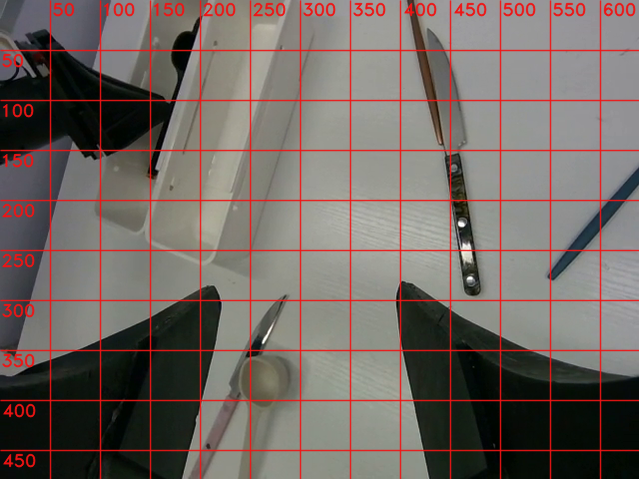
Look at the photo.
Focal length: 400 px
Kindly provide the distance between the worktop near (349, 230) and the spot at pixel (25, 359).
54.2 centimeters
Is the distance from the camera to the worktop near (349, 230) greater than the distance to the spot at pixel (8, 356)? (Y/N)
N
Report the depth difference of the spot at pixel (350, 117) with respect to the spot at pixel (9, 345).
-23.8 centimeters
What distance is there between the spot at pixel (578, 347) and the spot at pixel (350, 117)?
26.5 centimeters
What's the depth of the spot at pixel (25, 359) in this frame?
57.5 centimeters
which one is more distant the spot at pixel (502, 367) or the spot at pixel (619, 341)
the spot at pixel (619, 341)
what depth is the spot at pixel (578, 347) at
27.3 centimeters
